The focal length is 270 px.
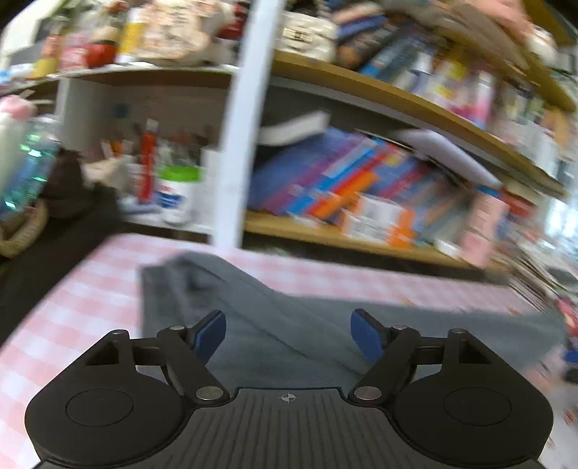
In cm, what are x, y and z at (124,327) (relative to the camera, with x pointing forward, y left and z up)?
(23.0, 16.8, -7.9)

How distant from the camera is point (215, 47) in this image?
0.337m

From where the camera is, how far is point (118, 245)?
368 mm

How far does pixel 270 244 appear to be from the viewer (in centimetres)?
50.7

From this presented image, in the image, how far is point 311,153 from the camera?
48.2cm

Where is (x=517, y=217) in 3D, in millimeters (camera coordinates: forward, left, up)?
(569, -658, 93)

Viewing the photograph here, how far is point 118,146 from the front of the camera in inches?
20.48

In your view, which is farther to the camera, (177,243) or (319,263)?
(319,263)

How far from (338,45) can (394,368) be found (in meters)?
0.524

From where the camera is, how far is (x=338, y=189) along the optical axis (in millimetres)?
506

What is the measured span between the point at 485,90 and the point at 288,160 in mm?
483

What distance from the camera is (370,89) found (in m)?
0.393

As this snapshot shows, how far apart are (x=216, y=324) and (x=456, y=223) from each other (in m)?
0.624

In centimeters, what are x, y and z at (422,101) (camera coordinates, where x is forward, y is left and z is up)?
(38.2, -23.3, 26.2)

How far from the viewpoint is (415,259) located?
514mm

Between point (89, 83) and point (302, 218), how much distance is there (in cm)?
59.9

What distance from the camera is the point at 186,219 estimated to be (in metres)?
0.481

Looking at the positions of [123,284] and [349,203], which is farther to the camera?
[349,203]

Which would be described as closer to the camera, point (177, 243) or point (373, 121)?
point (177, 243)

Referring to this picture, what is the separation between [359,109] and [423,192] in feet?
0.742

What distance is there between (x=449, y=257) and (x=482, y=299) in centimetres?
12.6
